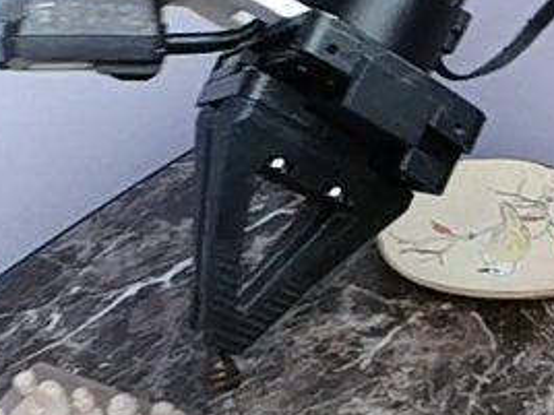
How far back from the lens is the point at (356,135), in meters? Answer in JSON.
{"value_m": 0.215}
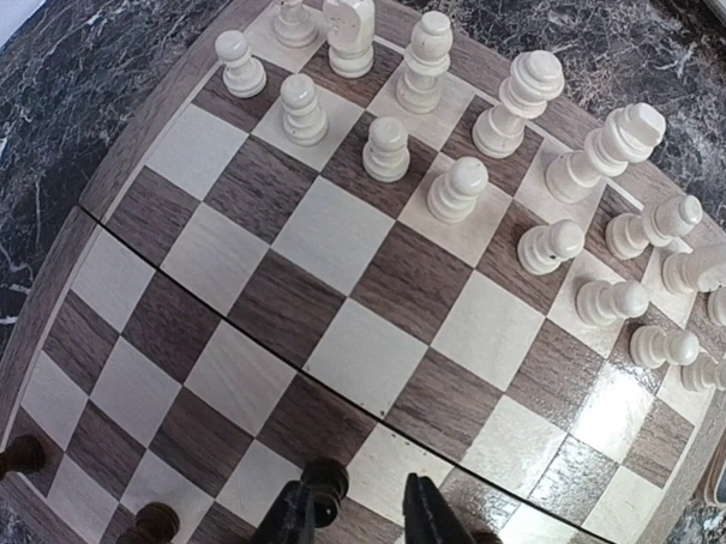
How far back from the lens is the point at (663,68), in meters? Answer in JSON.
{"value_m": 0.174}
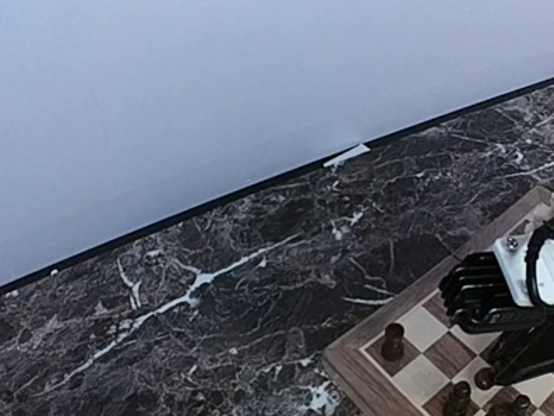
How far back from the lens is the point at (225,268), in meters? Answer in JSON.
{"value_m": 0.449}
